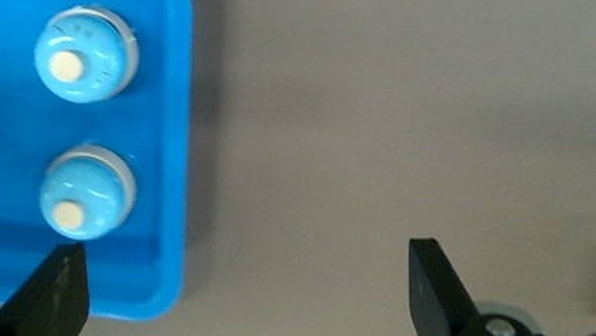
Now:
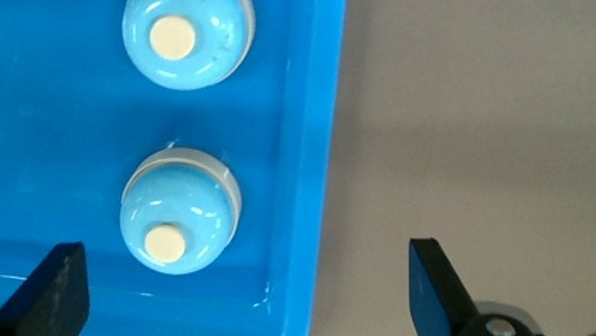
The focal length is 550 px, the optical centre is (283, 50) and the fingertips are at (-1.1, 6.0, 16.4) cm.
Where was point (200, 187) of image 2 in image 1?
[97, 175]
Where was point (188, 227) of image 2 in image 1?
[86, 204]
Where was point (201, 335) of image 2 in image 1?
[105, 288]
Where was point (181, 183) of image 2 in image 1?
[83, 172]
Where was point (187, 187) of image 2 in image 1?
[87, 175]
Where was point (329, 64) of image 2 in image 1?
[182, 84]
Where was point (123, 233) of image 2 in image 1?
[41, 206]
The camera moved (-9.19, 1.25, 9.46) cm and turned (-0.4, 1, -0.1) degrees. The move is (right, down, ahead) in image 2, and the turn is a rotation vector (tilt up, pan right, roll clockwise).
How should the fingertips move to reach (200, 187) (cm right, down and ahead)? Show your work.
Same point in image 1: (97, 175)
Lens distortion: small
Without the rotation = (97, 175) rotated by (0.4, -1, 0.1) degrees = (86, 171)
Disparity in x = 86 - 200 = -114 px
Pixels from centre = 86 - 283 = -197 px
Depth = (focal length * move right - pixels from centre * move ahead) / disparity = (550 * (-9.19) - (-197) * 9.46) / (-114) = (-5054.5 - (-1863.62)) / (-114) = -3190.88 / (-114) = 28.0 cm
Right of the camera = (x - centre x) * depth / focal length = (200 - 283) * 28.0 / 550 = -4.2 cm
Down from the camera = (y - centre y) * depth / focal length = (187 - 50) * 28.0 / 550 = 7.0 cm
Offset = (right, down, depth) - fingertips = (-4.2, 7.0, 28.0) - (-1.1, 6.0, 16.4) = (-3.1, 1.0, 11.6) cm
Between the fingers? no
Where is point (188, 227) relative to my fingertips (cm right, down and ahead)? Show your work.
Same point in image 1: (86, 204)
Lens distortion: small
Without the rotation = (86, 204) rotated by (0.4, -1, 0.1) degrees = (75, 200)
Disparity in x = 75 - 188 = -113 px
Pixels from centre = 75 - 283 = -208 px
Depth = (focal length * move right - pixels from centre * move ahead) / disparity = (550 * (-9.19) - (-208) * 9.46) / (-113) = (-5054.5 - (-1967.68)) / (-113) = -3086.82 / (-113) = 27.3 cm
Right of the camera = (x - centre x) * depth / focal length = (188 - 283) * 27.3 / 550 = -4.7 cm
Down from the camera = (y - centre y) * depth / focal length = (227 - 50) * 27.3 / 550 = 8.8 cm
Offset = (right, down, depth) - fingertips = (-4.7, 8.8, 27.3) - (-1.1, 6.0, 16.4) = (-3.6, 2.8, 10.9) cm
Between the fingers? no
